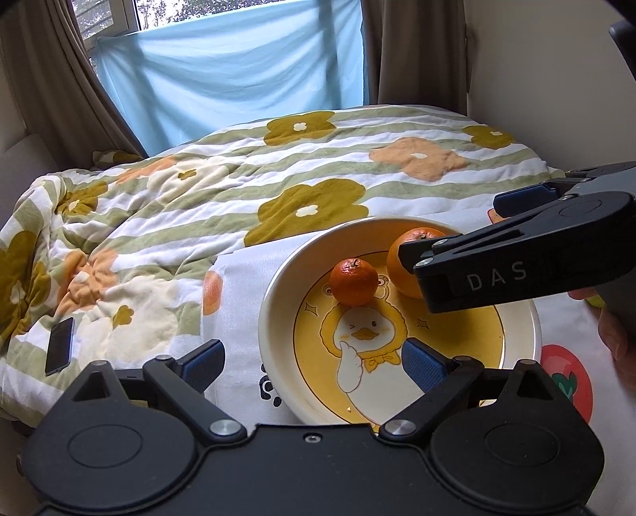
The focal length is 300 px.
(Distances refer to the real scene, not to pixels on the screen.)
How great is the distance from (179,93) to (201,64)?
177 mm

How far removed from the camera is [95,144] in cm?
109.9

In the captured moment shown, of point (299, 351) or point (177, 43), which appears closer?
point (299, 351)

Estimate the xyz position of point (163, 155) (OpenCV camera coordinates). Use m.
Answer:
(-0.605, -0.484, 1.018)

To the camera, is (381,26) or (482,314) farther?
(381,26)

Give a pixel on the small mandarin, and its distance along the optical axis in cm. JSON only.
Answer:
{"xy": [353, 281], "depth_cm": 21.1}

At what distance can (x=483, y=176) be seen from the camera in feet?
2.28

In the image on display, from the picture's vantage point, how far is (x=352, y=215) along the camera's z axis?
588mm

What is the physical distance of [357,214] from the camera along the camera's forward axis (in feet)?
1.93

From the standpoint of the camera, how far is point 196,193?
766 millimetres

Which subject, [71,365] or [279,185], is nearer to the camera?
[71,365]

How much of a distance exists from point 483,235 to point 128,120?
5.297 ft

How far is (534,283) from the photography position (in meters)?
0.08

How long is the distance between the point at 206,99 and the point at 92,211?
2.632 feet

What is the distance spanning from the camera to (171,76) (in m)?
1.05

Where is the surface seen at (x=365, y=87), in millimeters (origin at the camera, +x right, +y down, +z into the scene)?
(264, -945, 1257)

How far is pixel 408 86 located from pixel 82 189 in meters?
1.50

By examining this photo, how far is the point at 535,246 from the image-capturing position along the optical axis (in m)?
0.07
